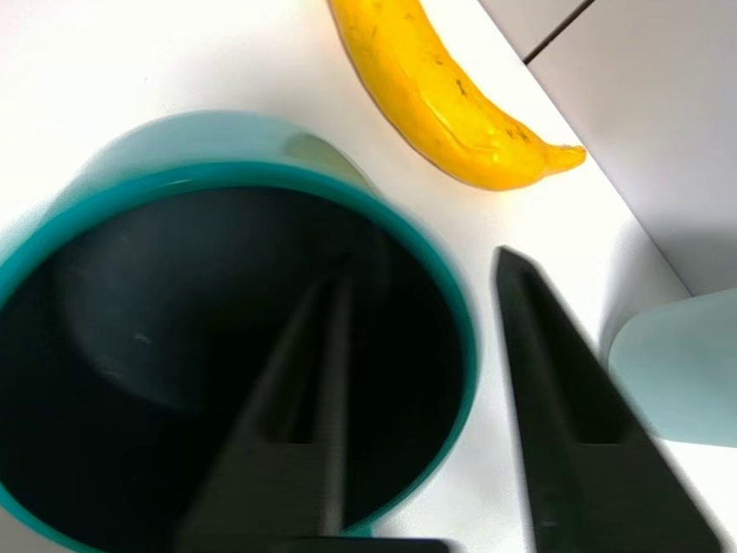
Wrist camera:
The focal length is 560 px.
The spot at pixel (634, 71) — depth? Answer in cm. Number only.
27.4
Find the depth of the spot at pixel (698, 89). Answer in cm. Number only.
25.7
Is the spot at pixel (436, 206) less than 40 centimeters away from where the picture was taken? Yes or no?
Yes.
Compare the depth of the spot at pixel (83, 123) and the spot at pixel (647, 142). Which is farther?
spot at pixel (647, 142)
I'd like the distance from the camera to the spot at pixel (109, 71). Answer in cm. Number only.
25.6
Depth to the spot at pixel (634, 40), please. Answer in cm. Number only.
26.5
